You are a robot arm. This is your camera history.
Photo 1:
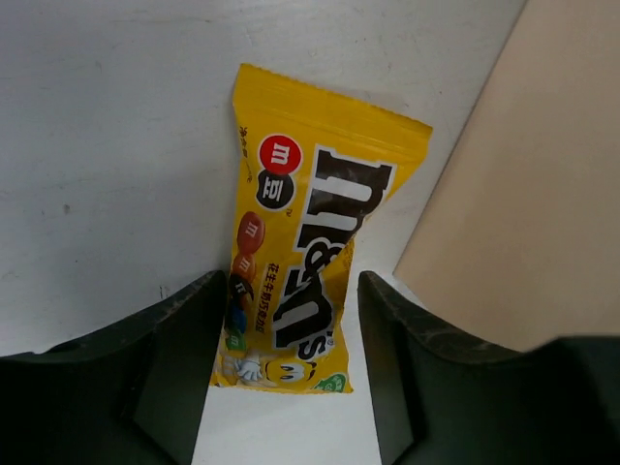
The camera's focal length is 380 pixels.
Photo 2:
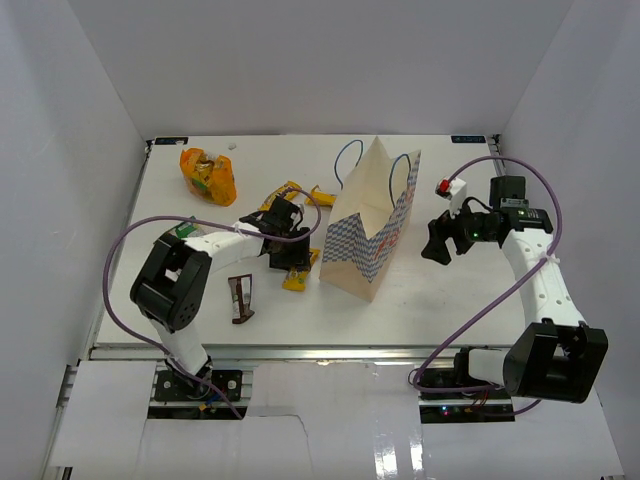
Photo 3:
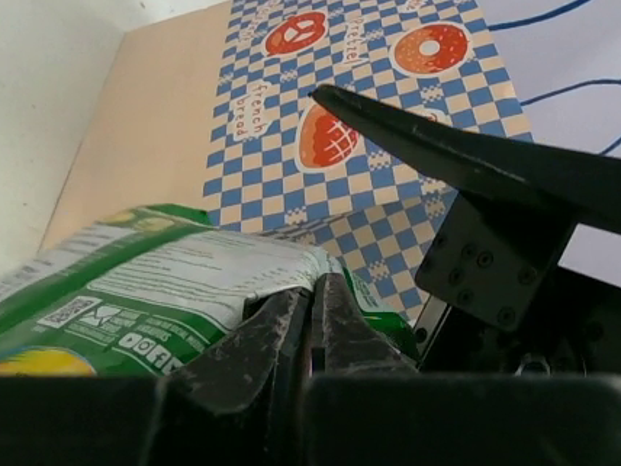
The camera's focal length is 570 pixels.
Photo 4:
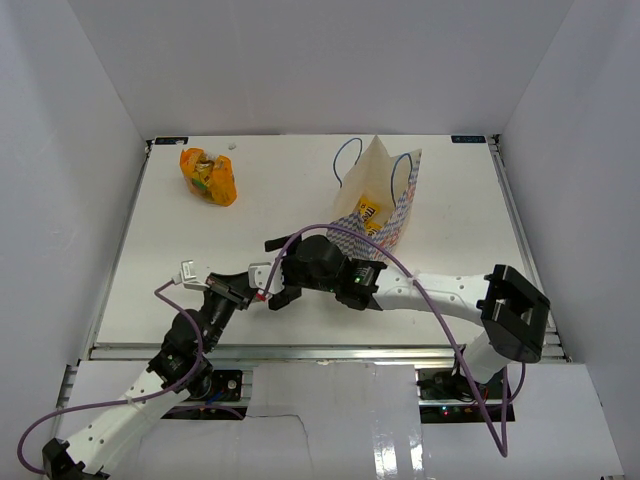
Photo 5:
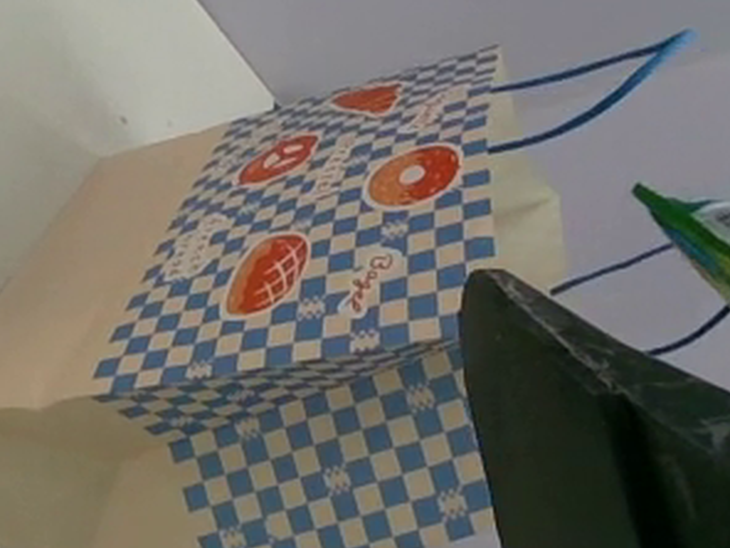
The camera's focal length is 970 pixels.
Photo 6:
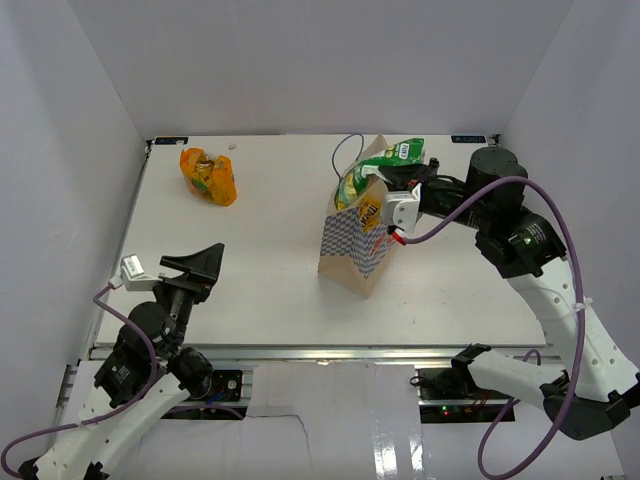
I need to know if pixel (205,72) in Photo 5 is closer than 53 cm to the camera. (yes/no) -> No.
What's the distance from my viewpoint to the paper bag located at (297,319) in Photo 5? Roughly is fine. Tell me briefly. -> Somewhere near 40 cm.
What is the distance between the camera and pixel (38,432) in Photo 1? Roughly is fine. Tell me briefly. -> Approximately 5 cm.
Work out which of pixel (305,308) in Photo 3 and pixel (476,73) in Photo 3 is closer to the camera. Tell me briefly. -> Going with pixel (305,308) in Photo 3.
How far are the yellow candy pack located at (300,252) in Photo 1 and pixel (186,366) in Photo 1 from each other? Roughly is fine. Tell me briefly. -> Close to 5 cm.
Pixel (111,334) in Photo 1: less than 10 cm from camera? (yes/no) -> Yes.
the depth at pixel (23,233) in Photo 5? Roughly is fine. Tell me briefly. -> Roughly 55 cm.
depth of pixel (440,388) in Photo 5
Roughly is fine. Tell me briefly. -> About 43 cm from the camera.
